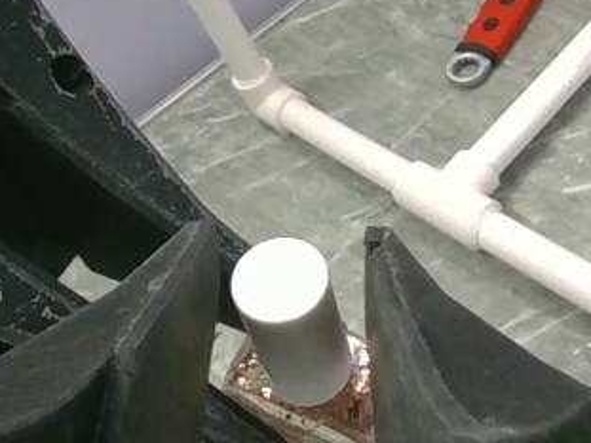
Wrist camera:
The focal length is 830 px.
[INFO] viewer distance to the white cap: 12.6 centimeters.
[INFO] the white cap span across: 1.4 centimeters.
